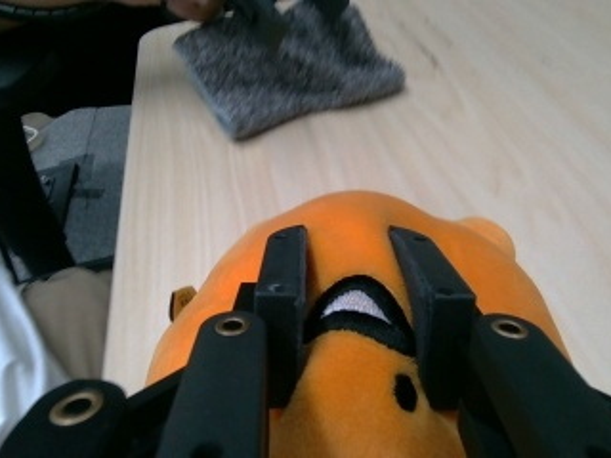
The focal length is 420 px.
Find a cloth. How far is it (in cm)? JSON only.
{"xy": [262, 86], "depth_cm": 31.8}
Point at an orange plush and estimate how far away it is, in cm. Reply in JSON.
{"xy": [346, 416], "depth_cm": 6.8}
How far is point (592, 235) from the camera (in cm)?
22.5
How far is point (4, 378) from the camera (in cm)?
25.8
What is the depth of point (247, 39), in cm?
31.8
